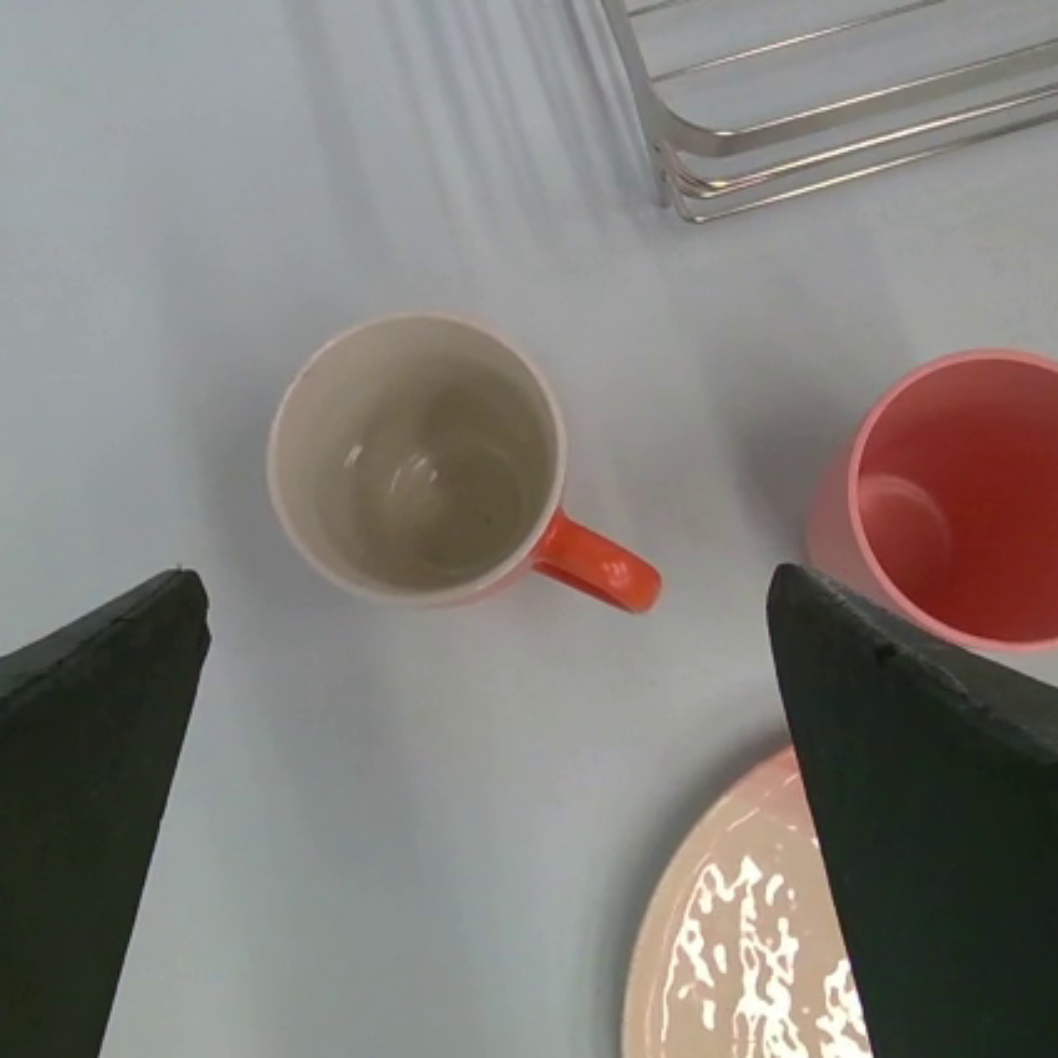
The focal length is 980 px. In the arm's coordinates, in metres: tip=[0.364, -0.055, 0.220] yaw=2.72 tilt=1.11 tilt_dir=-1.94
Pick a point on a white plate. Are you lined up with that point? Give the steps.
White plate: at (739, 964)
Where the gripper would land if lowered vertically: (549, 649)
Gap right in the picture ≈ 0.062 m
Gap up in the picture ≈ -0.104 m
Picture right, in the arm's axes = (cos(yaw), sin(yaw)) = (cos(2.72), sin(2.72)) = (-0.912, 0.409)
Picture up, in the arm's axes = (-sin(yaw), cos(yaw)) = (-0.409, -0.912)
Move = gap right × picture right + gap up × picture up = 0.062 × (-0.912, 0.409) + (-0.104) × (-0.409, -0.912) = (-0.014, 0.120) m
New position = tip + move = (0.364, -0.055) + (-0.014, 0.120) = (0.350, 0.065) m
Length of the move = √((-0.014)² + 0.120²) = 0.121 m
Lined up (within 0.02 m)? 0.121 ≥ 0.02, so no
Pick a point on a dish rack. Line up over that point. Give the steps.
Dish rack: at (827, 28)
Where the gripper would land if lowered vertically: (549, 649)
Gap right in the picture ≈ 0.114 m
Gap up in the picture ≈ 0.239 m
Picture right, in the arm's axes = (cos(yaw), sin(yaw)) = (cos(2.72), sin(2.72)) = (-0.912, 0.409)
Picture up, in the arm's axes = (-sin(yaw), cos(yaw)) = (-0.409, -0.912)
Move = gap right × picture right + gap up × picture up = 0.114 × (-0.912, 0.409) + 0.239 × (-0.409, -0.912) = (-0.202, -0.171) m
New position = tip + move = (0.364, -0.055) + (-0.202, -0.171) = (0.162, -0.226) m
Length of the move = √((-0.202)² + (-0.171)²) = 0.265 m
Lined up already (within 0.02 m)? 0.265 ≥ 0.02, so no
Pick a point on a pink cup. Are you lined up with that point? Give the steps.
Pink cup: at (989, 505)
Where the gripper would land if lowered vertically: (549, 649)
Gap right in the picture ≈ 0.146 m
Gap up in the picture ≈ 0.044 m
Picture right, in the arm's axes = (cos(yaw), sin(yaw)) = (cos(2.72), sin(2.72)) = (-0.912, 0.409)
Picture up, in the arm's axes = (-sin(yaw), cos(yaw)) = (-0.409, -0.912)
Move = gap right × picture right + gap up × picture up = 0.146 × (-0.912, 0.409) + 0.044 × (-0.409, -0.912) = (-0.151, 0.020) m
New position = tip + move = (0.364, -0.055) + (-0.151, 0.020) = (0.213, -0.035) m
Length of the move = √((-0.151)² + 0.020²) = 0.152 m
Lined up (within 0.02 m)? 0.152 ≥ 0.02, so no
